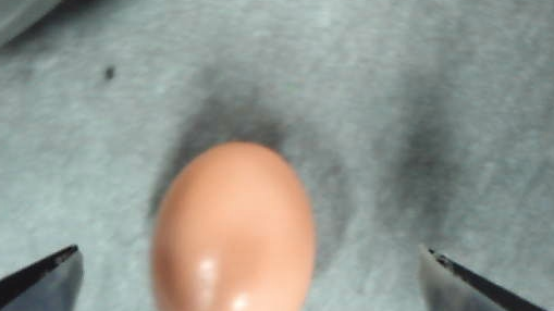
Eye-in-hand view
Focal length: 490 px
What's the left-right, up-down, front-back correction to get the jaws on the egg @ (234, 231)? Left 6 mm, up 16 mm, back 13 mm
